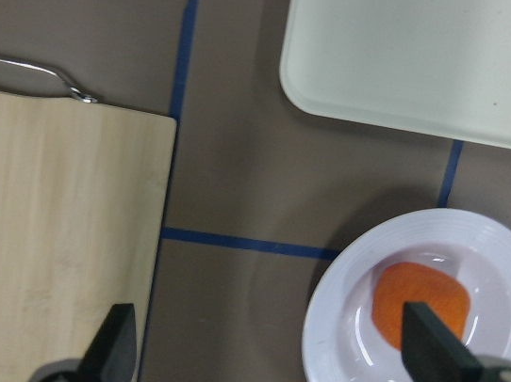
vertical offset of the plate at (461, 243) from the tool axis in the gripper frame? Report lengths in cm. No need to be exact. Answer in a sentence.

Move the gripper 4 centimetres down.

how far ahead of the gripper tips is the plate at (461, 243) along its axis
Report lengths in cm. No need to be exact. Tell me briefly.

20 centimetres along the approach axis.

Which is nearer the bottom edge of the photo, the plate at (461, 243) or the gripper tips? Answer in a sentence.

The gripper tips are nearer the bottom of the photo than the plate at (461, 243).

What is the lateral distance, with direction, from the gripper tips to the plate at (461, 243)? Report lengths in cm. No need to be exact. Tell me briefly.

Just about 18 centimetres right.

